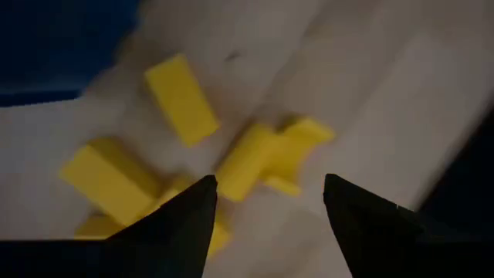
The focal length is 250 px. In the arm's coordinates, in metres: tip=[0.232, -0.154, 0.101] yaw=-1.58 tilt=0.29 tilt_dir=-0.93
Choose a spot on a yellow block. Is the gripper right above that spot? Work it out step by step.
Yellow block: pixel (172, 81)
Where the gripper would land: (238, 148)
Error right in the picture ~ -0.044 m
Error up in the picture ~ 0.049 m
Picture right, in the arm's axes = (cos(yaw), sin(yaw)) = (cos(-1.58), sin(-1.58)) = (-0.009, -1.000)
Picture up, in the arm's axes = (-sin(yaw), cos(yaw)) = (1.000, -0.009)
Move = error right * picture right + error up * picture up = -0.044 * (-0.009, -1.000) + 0.049 * (1.000, -0.009) = (0.049, 0.044) m
Target = tip + move = (0.232, -0.154) + (0.049, 0.044) = (0.281, -0.110) m
Distance to move = sqrt(0.049**2 + 0.044**2) = 0.066 m
Lined up (within 0.02 m)? 0.066 >= 0.02, so no
